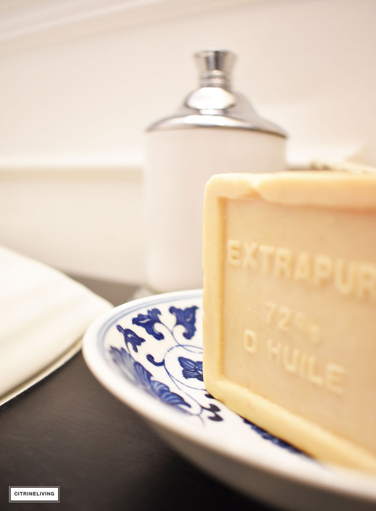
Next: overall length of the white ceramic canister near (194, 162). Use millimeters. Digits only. 182
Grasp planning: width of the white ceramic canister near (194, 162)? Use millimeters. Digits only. 102
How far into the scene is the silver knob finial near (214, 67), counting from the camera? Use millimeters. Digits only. 359
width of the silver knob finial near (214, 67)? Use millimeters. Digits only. 28
